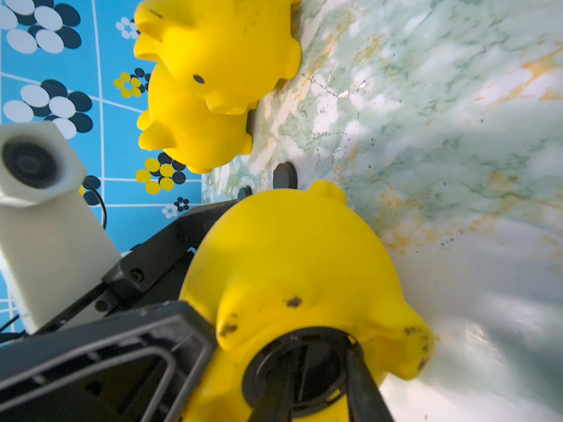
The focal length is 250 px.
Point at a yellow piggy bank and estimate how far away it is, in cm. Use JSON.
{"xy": [223, 43], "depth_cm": 17.1}
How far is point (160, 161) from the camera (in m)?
0.586
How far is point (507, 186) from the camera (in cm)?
9.7
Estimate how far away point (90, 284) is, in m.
0.133
